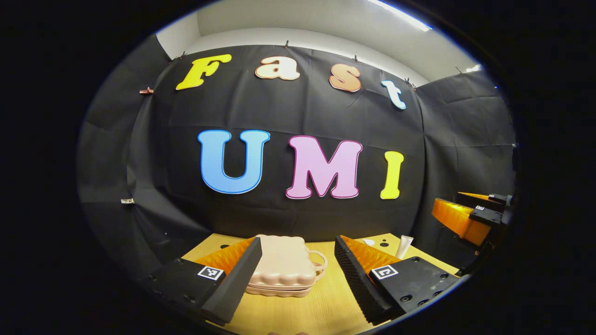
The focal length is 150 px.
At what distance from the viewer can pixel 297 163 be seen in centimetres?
67.7

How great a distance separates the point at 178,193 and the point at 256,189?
1.451 ft

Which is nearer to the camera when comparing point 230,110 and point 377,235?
point 230,110

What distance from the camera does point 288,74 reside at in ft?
2.17

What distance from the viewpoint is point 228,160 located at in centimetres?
62.3

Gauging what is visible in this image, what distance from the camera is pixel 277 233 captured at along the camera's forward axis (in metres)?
0.69

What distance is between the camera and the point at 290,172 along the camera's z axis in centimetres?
67.9

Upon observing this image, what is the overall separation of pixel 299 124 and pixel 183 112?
0.63m

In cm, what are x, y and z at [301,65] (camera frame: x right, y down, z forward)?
(2.2, -68.8, 67.1)

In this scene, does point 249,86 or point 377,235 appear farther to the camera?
point 377,235

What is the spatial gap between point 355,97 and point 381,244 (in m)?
0.98

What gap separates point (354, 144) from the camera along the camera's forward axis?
0.73m

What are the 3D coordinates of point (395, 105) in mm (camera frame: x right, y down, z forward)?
(699, -522, 805)

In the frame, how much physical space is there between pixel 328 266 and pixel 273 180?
504mm

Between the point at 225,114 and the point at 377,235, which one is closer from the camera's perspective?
the point at 225,114

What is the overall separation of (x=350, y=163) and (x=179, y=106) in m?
1.00

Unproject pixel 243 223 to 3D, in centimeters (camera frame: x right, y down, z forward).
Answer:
(-26.5, 30.1, 66.2)

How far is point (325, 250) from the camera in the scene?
0.63 metres

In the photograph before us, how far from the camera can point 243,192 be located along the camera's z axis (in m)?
0.64

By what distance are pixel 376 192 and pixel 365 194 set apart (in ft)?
0.28

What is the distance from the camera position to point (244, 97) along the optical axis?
624mm
